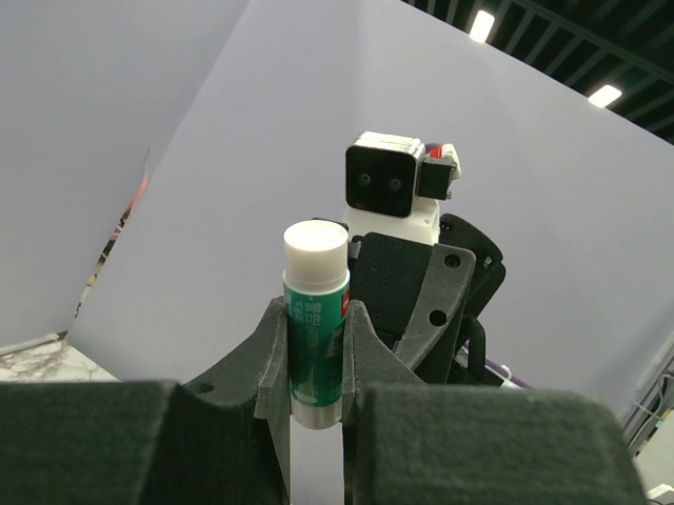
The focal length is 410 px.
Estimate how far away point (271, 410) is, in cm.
7.1
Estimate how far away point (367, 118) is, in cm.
80.0
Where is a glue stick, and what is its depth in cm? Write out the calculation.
Pixel: (317, 270)
Endpoints: (289, 324), (343, 324)
Size in the image = 343 − 289 = 54 px
Physical size ≈ 1.6 cm
Depth = focal length × physical size / size in the image = 410 × 1.6 / 54 = 12.1 cm
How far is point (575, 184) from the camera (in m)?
0.745
